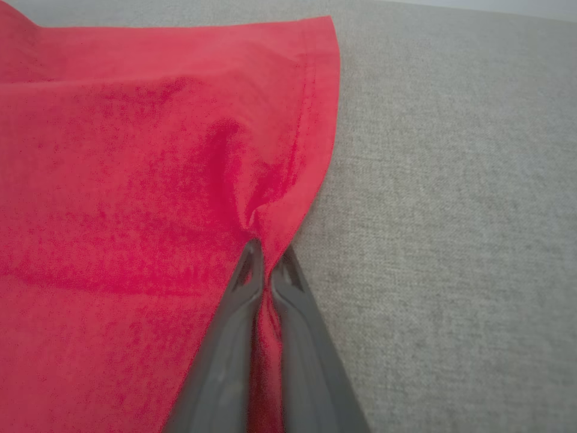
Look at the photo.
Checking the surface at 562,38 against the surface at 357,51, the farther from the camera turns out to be the surface at 562,38.
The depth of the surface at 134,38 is 0.185 meters.
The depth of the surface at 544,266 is 0.103 meters.
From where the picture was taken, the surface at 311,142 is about 0.132 meters away.
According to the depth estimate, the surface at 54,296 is 0.095 meters from the camera.
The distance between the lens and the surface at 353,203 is 0.118 meters.
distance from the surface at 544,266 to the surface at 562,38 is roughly 0.221 meters
